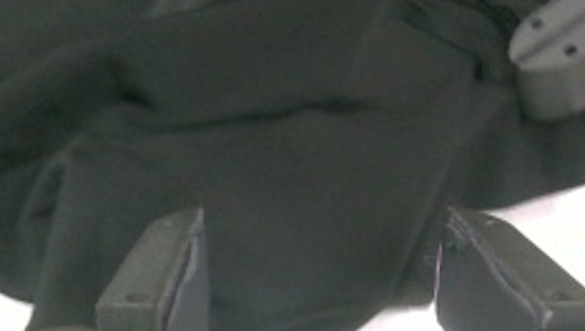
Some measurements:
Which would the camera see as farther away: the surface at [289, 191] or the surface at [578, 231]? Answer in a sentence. Of the surface at [289, 191] and the surface at [578, 231], the one with the larger depth is the surface at [578, 231].
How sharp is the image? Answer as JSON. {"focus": "soft", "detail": "low"}
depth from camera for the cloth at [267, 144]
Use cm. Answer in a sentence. The distance between the camera and the cloth at [267, 144] comes out to 16.2 centimeters.
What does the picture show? A dark, wrinkled piece of fabric lies on a white surface beneath the two jaws of a gripper.
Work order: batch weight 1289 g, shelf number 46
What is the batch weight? 1289 g
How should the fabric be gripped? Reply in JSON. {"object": "dark fabric", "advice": "Pinch a raised fold gently between the jaws and lift slowly."}
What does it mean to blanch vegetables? Boil briefly, then chill in ice water
